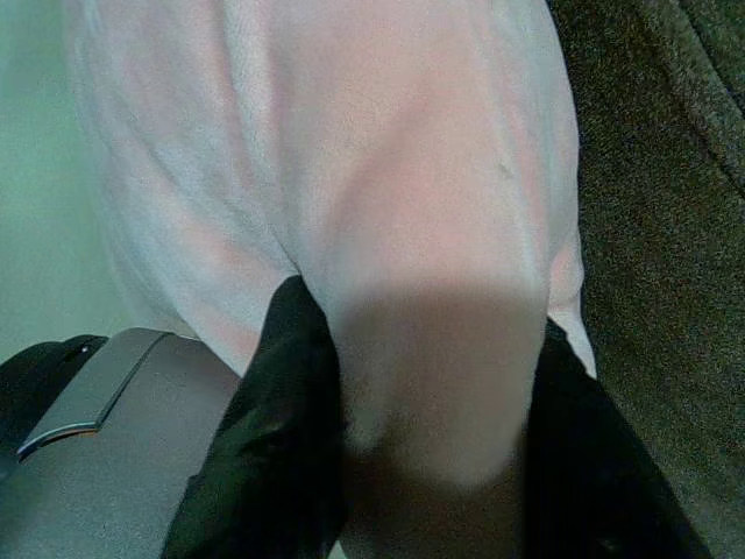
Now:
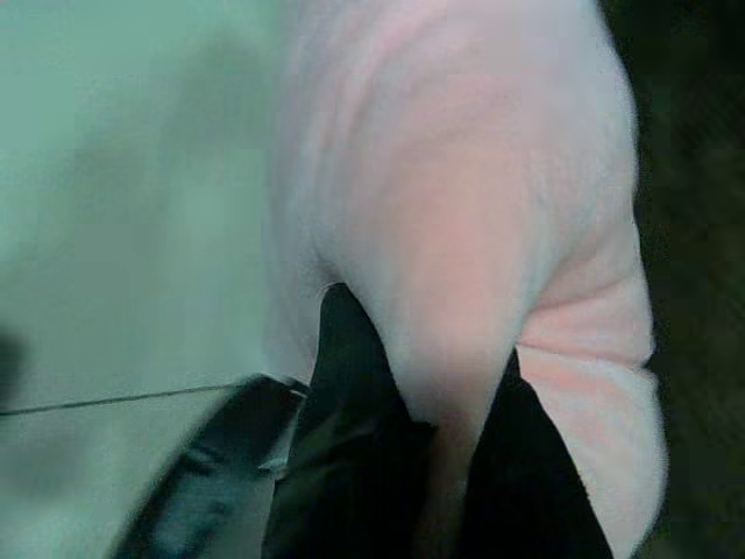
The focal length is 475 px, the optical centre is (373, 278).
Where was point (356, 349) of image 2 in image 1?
on the gripper
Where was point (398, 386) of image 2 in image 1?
moved
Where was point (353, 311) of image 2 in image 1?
on the gripper
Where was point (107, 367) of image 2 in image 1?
out of view
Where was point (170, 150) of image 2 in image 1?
out of view
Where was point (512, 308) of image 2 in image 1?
moved
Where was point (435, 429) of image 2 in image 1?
moved
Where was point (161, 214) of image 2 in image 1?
out of view
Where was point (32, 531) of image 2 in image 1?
out of view
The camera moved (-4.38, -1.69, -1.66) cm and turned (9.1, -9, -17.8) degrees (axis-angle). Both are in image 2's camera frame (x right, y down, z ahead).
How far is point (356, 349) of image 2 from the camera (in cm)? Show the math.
Same point in image 1: it moves with the camera, so can't triangulate
Depth: about 6.3 cm
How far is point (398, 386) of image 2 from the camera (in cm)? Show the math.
Same point in image 1: it moved, so can't triangulate
Depth: about 6.0 cm
